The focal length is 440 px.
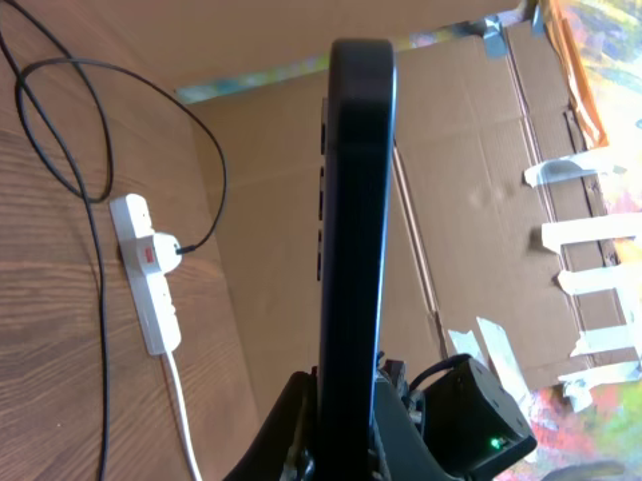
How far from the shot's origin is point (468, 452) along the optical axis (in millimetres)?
264

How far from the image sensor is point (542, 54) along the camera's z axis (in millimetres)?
967

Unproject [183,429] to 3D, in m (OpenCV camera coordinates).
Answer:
(-0.181, 0.251, 0.573)

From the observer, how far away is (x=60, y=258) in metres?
0.419

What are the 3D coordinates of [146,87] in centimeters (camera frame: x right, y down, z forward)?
(-30.8, -27.0, 76.5)

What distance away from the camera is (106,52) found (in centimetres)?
63.1

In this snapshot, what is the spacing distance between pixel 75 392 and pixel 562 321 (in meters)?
0.945

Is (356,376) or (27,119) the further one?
(27,119)

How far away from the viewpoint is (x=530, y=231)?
959mm

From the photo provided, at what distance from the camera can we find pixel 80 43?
564 mm

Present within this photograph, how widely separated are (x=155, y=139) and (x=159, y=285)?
307mm

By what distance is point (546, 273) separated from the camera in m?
0.956

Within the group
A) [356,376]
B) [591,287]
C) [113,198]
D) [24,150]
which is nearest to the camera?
[356,376]

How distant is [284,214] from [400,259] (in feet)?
0.916

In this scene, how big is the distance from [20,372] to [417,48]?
3.113 feet

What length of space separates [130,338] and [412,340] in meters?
0.628

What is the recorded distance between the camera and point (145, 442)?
1.595ft

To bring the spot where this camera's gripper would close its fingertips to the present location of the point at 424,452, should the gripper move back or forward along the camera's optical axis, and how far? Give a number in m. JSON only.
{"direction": "back", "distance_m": 0.034}

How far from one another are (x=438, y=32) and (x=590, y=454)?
3.304ft

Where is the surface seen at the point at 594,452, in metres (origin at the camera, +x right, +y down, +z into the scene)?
(0.610, 0.473, 0.952)

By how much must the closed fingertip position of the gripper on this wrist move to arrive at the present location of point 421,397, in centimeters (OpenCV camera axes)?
(6.7, 7.0, 19.1)

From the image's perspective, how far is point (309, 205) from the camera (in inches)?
38.68

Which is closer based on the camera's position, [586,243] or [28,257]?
[28,257]

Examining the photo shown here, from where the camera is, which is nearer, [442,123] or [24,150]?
[24,150]

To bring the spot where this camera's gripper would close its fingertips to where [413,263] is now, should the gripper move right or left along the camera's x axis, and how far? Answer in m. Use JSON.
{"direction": "right", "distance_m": 0.206}

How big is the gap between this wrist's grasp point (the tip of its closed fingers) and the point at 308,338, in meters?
0.898

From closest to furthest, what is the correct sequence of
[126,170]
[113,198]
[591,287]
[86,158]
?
[86,158] → [113,198] → [126,170] → [591,287]
